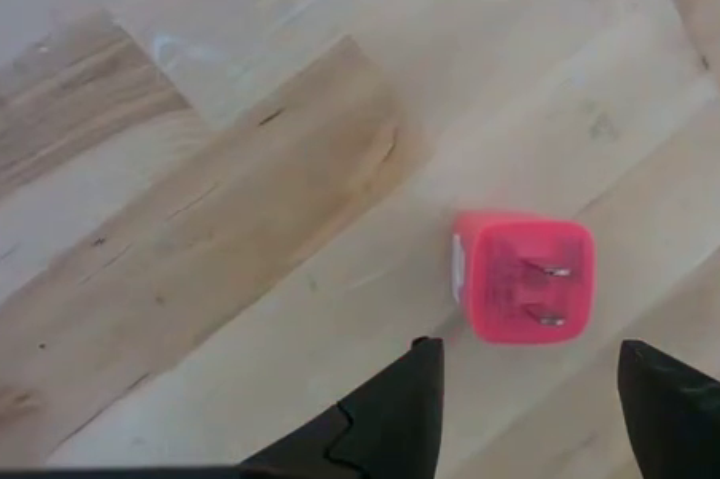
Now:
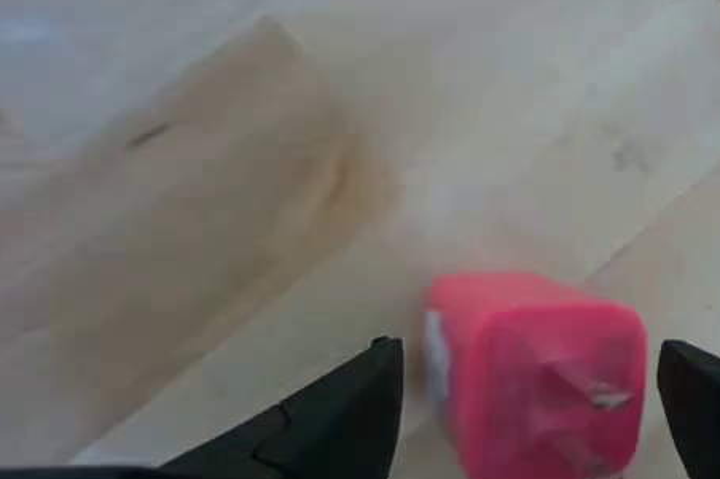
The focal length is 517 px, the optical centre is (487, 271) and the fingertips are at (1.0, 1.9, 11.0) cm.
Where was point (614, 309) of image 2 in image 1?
[569, 227]
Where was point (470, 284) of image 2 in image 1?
[480, 214]
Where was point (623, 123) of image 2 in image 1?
[597, 102]
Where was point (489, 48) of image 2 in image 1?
[496, 48]
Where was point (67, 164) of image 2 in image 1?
[224, 135]
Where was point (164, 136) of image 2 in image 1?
[280, 117]
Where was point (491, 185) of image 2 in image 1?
[497, 147]
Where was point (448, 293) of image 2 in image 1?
[465, 221]
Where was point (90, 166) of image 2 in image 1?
[236, 136]
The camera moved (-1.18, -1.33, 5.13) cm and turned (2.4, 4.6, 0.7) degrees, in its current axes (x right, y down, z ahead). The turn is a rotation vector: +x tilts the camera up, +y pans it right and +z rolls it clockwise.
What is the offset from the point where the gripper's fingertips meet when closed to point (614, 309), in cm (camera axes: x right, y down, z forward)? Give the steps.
In image 1: (569, 227)
Lens distortion: small
Corrected for the turn = (569, 227) rotated by (-2.4, -4.6, -0.7) degrees = (526, 248)
Shift in x = 526 − 614 = -88 px
Pixels from centre = 526 − 487 = 39 px
Depth = (focal length × move right − pixels from centre × move ahead) ÷ shift = (517 × (-1.18) − 39 × 5.13) ÷ (-88) = (-610.06 − 200.07) ÷ (-88) = -810.13 ÷ (-88) = 9.2 cm
Right of the camera = (x − centre x) × depth ÷ focal length = (614 − 487) × 9.2 ÷ 517 = 2.3 cm
Down from the camera = (y − centre y) × depth ÷ focal length = (309 − 271) × 9.2 ÷ 517 = 0.7 cm
From the fingertips = (right, down, depth) − fingertips = (2.3, 0.7, 9.2) − (1.0, 1.9, 11.0) = (1.3, -1.2, -1.8) cm
Between the fingers? maybe
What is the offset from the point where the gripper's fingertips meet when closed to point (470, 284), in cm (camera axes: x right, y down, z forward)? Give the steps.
In image 1: (480, 214)
Lens distortion: small
Corrected for the turn = (480, 214) rotated by (-2.4, -4.6, -0.7) degrees = (438, 236)
Shift in y = 236 − 284 = -48 px
Pixels from centre = 236 − 271 = -35 px
Depth = (focal length × move down − pixels from centre × move ahead) ÷ shift = (517 × (-1.33) − (-35) × 5.13) ÷ (-48) = (-687.61 − (-179.55)) ÷ (-48) = -508.06 ÷ (-48) = 10.6 cm
Right of the camera = (x − centre x) × depth ÷ focal length = (470 − 487) × 10.6 ÷ 517 = -0.3 cm
Down from the camera = (y − centre y) × depth ÷ focal length = (284 − 271) × 10.6 ÷ 517 = 0.3 cm
From the fingertips = (right, down, depth) − fingertips = (-0.3, 0.3, 10.6) − (1.0, 1.9, 11.0) = (-1.3, -1.6, -0.4) cm
Between the fingers? maybe
